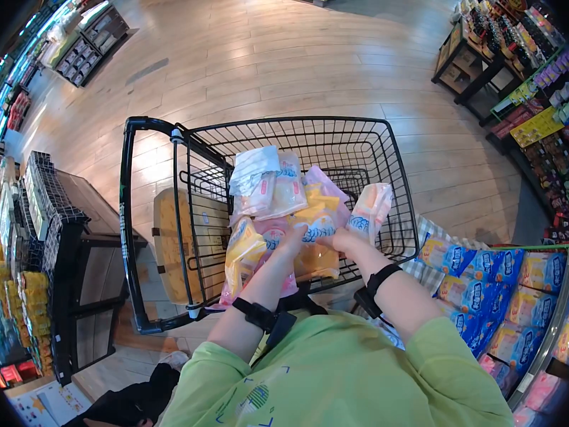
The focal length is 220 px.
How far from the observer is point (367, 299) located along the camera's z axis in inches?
14.64

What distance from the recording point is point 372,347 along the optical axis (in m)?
0.306

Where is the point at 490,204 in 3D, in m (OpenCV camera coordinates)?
(2.009, -0.095, 1.423)

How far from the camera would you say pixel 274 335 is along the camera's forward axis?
0.351m

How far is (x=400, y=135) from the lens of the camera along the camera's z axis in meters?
1.488

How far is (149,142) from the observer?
4.985 feet

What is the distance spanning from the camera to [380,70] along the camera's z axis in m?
1.616

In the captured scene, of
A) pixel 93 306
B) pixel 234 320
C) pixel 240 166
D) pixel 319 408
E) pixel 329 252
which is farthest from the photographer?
pixel 93 306

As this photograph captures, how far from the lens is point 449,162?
4.772 ft

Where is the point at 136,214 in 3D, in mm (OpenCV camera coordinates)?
(-1352, 3, 1662)

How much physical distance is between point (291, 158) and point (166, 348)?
6.064ft

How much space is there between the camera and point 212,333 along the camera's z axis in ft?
1.059

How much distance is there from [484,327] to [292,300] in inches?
35.53

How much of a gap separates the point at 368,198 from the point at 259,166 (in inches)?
12.68

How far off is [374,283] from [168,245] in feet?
1.857

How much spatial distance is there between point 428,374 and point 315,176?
1.892 feet

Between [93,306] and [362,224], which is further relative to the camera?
[93,306]

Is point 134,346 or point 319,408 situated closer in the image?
point 319,408

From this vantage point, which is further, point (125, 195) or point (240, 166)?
point (240, 166)

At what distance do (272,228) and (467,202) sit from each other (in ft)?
5.748

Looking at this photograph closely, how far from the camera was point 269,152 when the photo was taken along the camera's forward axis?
60.8 cm

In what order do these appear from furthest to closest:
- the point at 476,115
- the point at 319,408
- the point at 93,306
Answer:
the point at 476,115, the point at 93,306, the point at 319,408

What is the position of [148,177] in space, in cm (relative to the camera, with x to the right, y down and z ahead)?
(-116.7, -31.6, 160.5)
